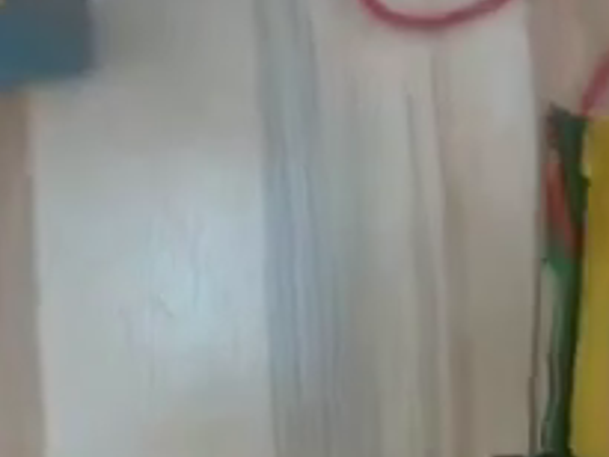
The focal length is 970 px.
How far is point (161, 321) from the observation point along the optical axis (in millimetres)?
190

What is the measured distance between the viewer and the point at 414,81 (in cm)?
18.9

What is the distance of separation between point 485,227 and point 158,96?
0.07 metres

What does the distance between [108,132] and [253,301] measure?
43mm

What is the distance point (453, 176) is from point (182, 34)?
58mm

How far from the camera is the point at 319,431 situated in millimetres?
185

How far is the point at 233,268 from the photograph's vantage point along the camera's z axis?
18.9 cm

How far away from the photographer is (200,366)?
18.9cm

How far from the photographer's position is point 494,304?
183 mm

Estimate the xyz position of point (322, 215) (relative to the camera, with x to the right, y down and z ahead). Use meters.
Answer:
(0.004, -0.002, 0.188)

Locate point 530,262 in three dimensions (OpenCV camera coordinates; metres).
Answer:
(0.044, 0.007, 0.183)

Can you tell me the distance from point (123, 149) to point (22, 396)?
0.168 feet

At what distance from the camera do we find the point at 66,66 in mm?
195

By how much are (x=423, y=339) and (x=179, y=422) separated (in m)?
0.05

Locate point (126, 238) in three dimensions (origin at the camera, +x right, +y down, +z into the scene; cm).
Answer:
(-3.3, 0.3, 19.2)

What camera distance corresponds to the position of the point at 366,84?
0.622 feet

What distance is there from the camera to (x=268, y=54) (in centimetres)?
19.2
